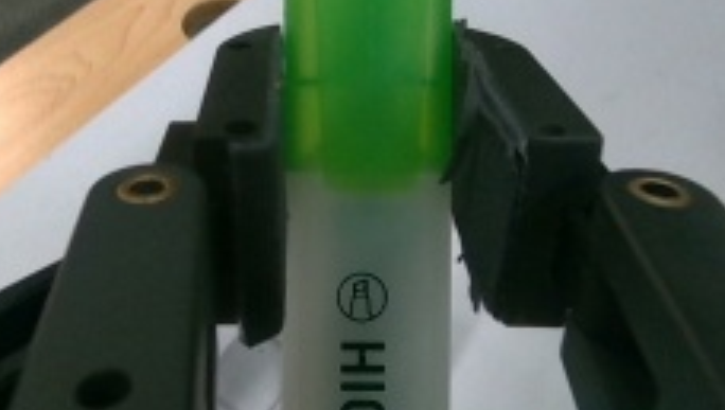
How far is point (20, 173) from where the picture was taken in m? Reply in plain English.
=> 0.35 meters from the camera.
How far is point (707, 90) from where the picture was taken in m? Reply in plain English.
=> 0.38 meters from the camera.
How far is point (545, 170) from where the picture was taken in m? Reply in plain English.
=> 0.08 meters from the camera.
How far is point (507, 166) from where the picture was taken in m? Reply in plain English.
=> 0.09 meters from the camera.
